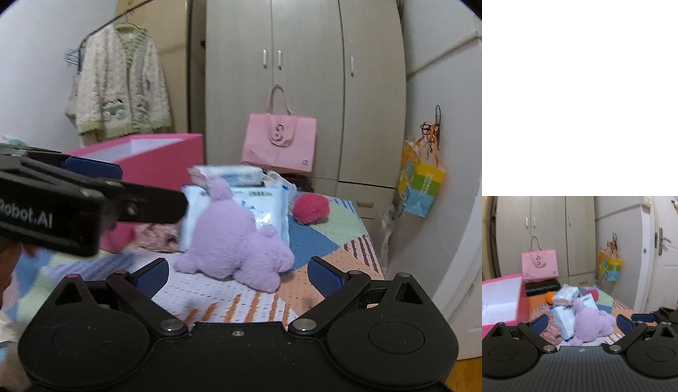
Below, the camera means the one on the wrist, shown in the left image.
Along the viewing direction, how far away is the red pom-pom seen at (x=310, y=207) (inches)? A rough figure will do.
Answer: 13 inches
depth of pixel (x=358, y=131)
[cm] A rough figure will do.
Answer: 93 centimetres
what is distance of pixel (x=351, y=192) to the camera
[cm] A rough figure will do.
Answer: 107 centimetres
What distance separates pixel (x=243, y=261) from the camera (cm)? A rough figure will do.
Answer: 20 centimetres
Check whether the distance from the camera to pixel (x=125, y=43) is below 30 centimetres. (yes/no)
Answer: No
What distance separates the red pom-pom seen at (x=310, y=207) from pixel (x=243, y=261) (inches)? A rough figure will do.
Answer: 6 inches
